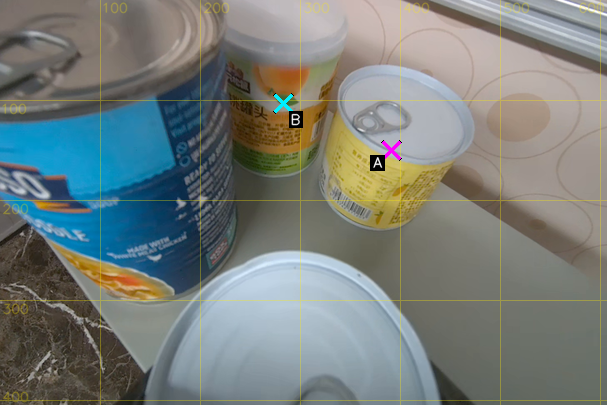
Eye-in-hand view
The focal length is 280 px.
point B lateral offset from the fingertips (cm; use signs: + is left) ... 0.3
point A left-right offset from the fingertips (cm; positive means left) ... -5.0
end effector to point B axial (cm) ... 9.5
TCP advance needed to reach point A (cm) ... 7.1
